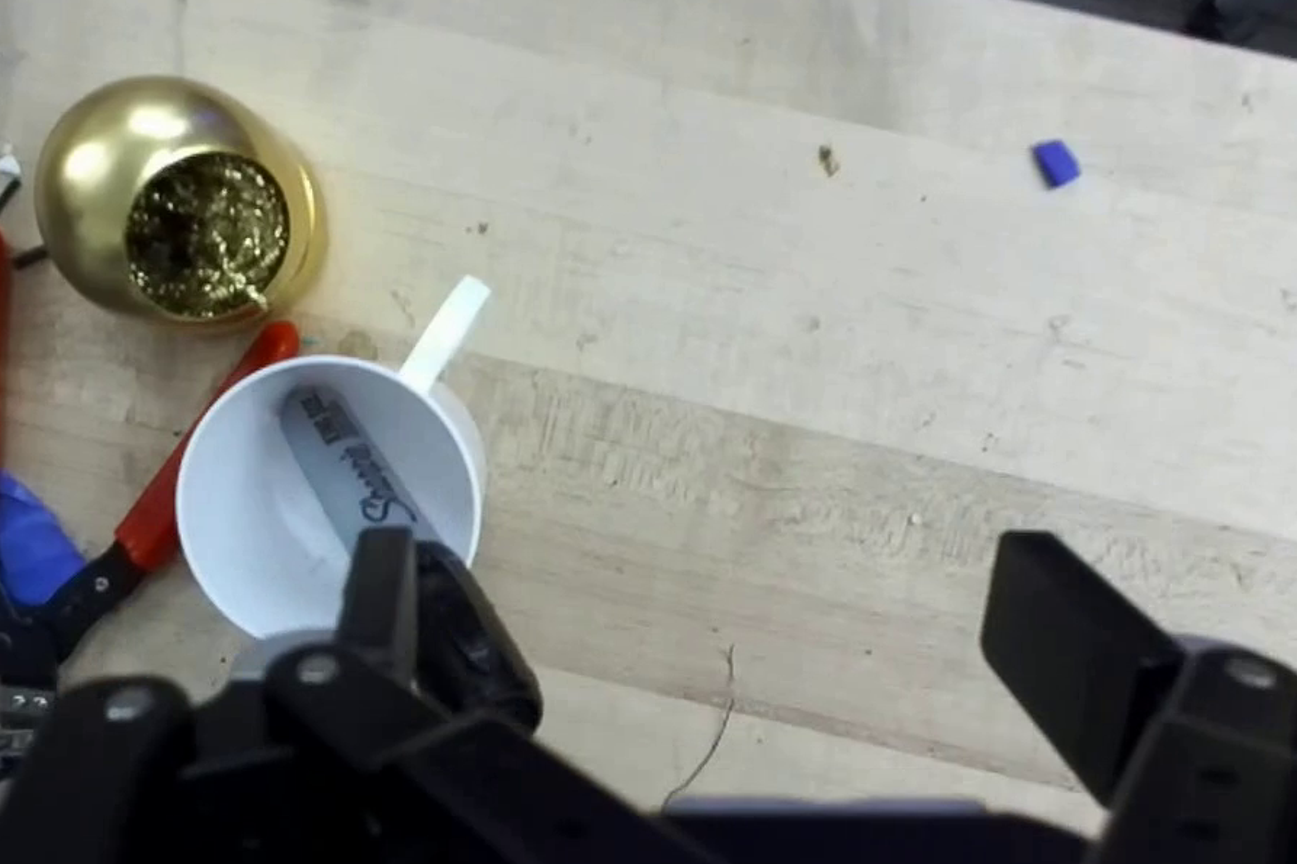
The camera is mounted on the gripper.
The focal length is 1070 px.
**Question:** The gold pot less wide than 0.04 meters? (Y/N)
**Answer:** N

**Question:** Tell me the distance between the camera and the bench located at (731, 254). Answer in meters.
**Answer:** 0.322 meters

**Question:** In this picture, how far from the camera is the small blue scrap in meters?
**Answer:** 0.313 meters

